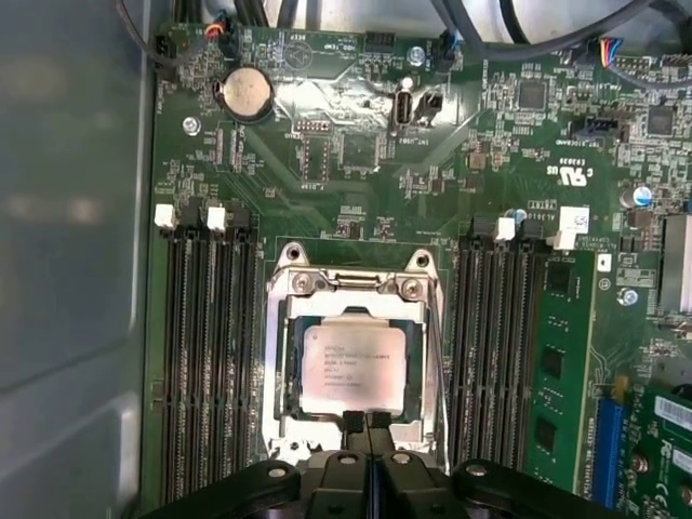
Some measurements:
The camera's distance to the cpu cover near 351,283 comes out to 181 mm.
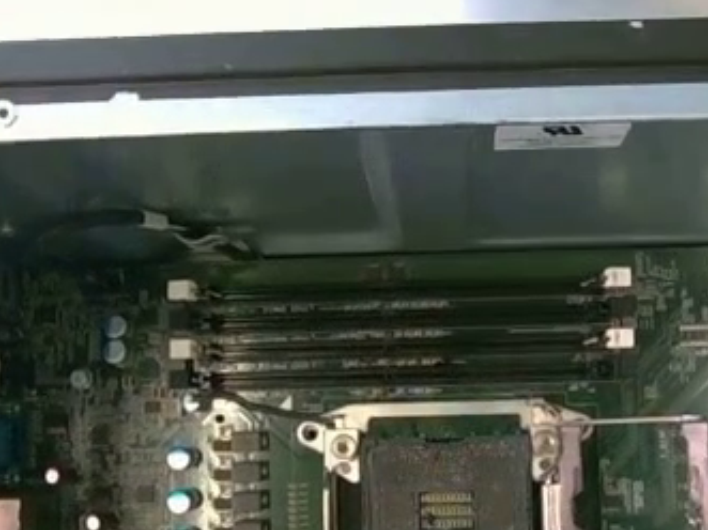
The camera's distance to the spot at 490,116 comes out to 157 mm.
